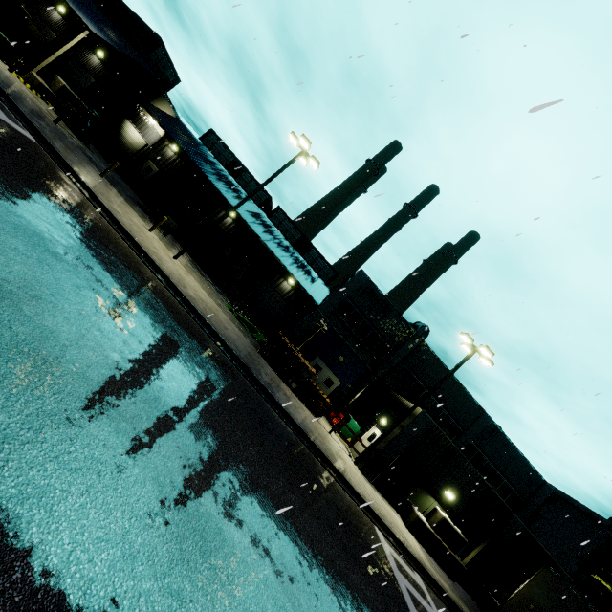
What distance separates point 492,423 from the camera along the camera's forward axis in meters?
26.2

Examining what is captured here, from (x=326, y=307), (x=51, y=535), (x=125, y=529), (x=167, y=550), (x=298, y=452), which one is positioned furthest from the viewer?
(x=326, y=307)

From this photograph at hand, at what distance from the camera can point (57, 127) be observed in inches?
666

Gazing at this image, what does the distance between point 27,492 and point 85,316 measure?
374 cm

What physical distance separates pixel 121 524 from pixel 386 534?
1286 centimetres

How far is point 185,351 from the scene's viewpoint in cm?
891

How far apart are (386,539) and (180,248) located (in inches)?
903

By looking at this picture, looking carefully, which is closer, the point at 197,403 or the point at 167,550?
the point at 167,550

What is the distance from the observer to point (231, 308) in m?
22.2

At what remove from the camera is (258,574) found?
4586 mm

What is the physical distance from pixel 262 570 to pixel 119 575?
2574 millimetres

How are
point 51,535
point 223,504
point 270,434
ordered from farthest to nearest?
point 270,434, point 223,504, point 51,535

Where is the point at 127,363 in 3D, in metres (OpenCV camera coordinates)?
(-3.39, 1.10, 5.81)

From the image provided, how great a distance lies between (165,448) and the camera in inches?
194

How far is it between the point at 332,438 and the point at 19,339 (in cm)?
1617

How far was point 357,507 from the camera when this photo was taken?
39.9ft

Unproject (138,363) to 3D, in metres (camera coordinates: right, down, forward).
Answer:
(-3.37, 1.16, 6.14)

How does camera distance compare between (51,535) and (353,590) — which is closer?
(51,535)

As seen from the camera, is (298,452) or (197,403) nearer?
(197,403)

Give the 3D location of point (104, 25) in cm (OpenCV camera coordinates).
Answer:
(-1597, -2227, 2428)

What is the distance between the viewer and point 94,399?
173 inches

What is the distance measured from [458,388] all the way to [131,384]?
26808 millimetres

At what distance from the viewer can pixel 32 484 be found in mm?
2891
